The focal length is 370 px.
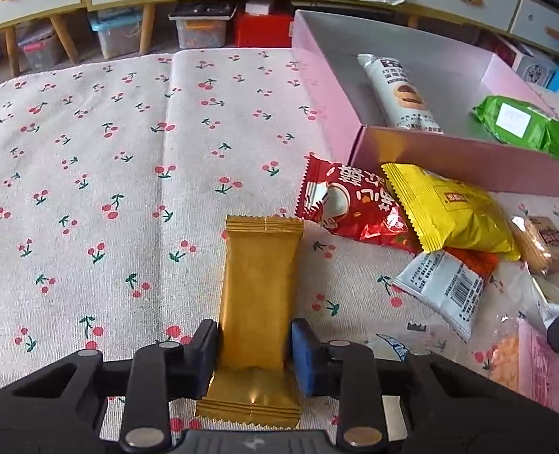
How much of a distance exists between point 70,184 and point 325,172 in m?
0.159

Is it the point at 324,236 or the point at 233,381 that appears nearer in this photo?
the point at 233,381

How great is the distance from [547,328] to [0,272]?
299 millimetres

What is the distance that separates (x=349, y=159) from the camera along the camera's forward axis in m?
0.215

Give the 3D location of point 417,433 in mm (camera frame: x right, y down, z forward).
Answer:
(26, 37, 56)

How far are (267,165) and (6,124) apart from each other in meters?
0.228

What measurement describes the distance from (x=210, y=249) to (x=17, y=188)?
14.7cm

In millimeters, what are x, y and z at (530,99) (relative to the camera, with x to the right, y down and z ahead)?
(274, -139, 315)

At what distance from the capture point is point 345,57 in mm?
346

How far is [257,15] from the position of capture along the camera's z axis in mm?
942

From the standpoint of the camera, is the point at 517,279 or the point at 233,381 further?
the point at 517,279

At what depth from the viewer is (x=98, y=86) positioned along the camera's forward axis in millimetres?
286

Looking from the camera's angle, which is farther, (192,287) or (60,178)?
(60,178)

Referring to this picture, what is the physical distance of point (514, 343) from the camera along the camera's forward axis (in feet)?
0.494

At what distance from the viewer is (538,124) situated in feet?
0.795

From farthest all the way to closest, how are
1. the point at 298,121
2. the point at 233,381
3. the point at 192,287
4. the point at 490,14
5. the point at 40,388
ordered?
the point at 490,14
the point at 298,121
the point at 192,287
the point at 233,381
the point at 40,388

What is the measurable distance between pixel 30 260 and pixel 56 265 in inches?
0.72

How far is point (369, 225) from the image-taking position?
0.200 m

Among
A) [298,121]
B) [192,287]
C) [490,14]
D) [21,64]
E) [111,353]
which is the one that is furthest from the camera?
[490,14]

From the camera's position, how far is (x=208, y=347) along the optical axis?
116 millimetres

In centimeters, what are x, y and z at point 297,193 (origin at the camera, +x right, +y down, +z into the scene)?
(1.1, -2.0, 22.3)

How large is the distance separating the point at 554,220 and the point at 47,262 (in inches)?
14.50

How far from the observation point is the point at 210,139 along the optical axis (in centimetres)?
24.7
